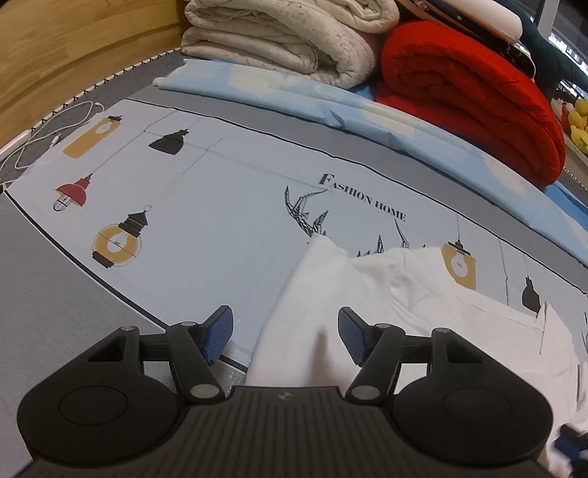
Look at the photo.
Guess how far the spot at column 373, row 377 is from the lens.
6.7 cm
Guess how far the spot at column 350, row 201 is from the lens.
34.2 cm
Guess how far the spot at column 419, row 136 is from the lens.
45.4 cm
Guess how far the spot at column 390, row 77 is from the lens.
50.3 cm
